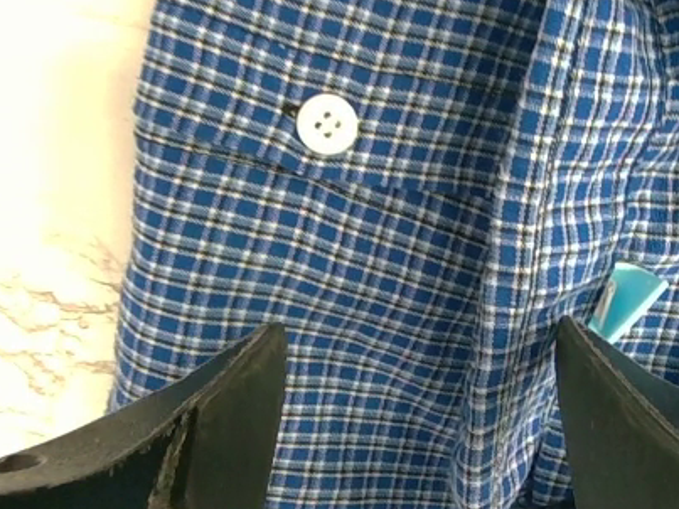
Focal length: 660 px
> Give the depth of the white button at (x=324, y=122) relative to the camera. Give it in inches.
From where the picture was taken, the white button at (x=324, y=122) is about 5.5 in away.
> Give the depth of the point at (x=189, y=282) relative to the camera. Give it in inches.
From where the picture was taken, the point at (x=189, y=282) is about 5.9 in away.
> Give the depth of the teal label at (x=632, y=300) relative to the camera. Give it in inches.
From where the picture was taken, the teal label at (x=632, y=300) is about 5.7 in away.
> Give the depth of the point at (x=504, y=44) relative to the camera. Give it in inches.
From where the picture was taken, the point at (x=504, y=44) is about 5.4 in away.
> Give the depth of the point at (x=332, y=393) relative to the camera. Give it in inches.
From where the picture was taken, the point at (x=332, y=393) is about 6.7 in away.
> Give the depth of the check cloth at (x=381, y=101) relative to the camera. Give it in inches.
From where the picture was taken, the check cloth at (x=381, y=101) is about 5.5 in away.
